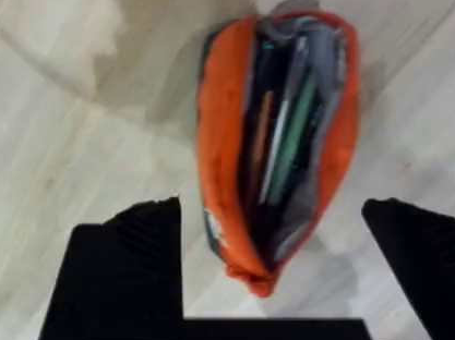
What's the actual width across the bag in centimetres? Answer in a sentence.
The real width of the bag is roughly 10.5 centimeters.
The bag — real length in centimetres? Answer in a sentence.
The overall length of the bag works out to 19.6 centimeters.
